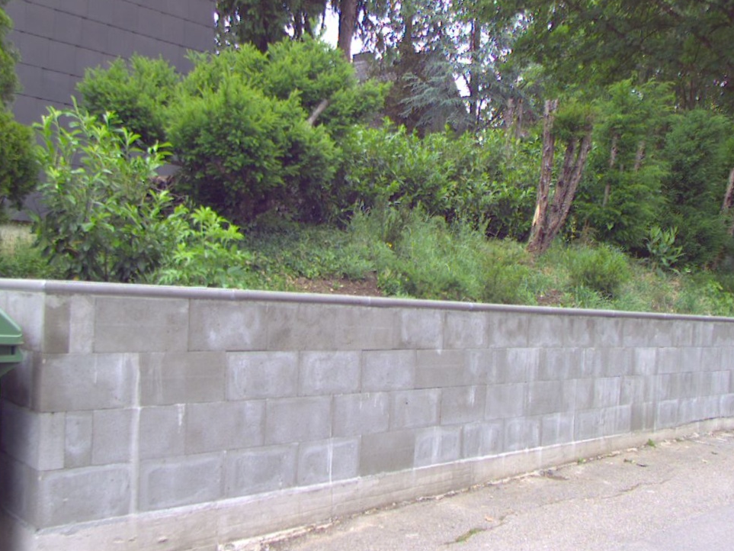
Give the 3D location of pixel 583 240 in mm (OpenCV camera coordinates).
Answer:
(3138, -486, 11332)

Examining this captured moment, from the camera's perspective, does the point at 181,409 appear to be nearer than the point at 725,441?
Yes

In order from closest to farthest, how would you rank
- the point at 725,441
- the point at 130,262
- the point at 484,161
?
1. the point at 130,262
2. the point at 725,441
3. the point at 484,161

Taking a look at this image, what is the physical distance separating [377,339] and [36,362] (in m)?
2.07

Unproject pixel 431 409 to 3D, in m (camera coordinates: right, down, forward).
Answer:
(0.43, 0.85, 5.01)

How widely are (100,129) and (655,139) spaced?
9871 mm

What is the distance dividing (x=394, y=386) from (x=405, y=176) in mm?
6240

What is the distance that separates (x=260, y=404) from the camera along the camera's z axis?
13.3 feet

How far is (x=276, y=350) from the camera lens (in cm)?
412

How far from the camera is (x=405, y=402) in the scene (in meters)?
4.85

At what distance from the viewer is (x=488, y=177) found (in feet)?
38.0

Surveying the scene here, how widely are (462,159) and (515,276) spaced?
396 cm

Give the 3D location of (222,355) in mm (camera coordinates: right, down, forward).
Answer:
(-745, 396, 3845)

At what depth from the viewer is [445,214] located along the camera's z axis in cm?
992

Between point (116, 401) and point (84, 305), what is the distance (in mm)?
467

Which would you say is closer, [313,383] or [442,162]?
[313,383]

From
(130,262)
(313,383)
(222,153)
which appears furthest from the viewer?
(222,153)

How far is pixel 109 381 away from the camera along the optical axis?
3402mm

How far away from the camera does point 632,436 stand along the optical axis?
6.97 meters

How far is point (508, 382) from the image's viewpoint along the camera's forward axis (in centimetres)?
561

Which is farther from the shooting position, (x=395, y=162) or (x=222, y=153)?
(x=395, y=162)

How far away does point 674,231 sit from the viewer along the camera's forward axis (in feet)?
43.8

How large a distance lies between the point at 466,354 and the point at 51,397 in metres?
2.91
